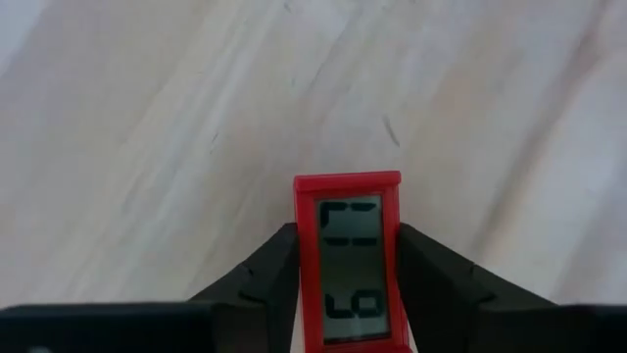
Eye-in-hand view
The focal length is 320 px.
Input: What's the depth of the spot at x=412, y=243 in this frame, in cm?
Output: 8.9 centimetres.
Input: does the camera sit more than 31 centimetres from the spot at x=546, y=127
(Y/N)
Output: N.
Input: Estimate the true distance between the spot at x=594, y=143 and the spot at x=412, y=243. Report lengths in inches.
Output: 4.7 inches.
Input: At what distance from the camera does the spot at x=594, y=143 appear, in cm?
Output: 14.3 centimetres.
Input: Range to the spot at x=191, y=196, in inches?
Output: 4.6 inches.
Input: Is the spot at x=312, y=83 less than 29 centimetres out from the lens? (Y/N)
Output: Y.
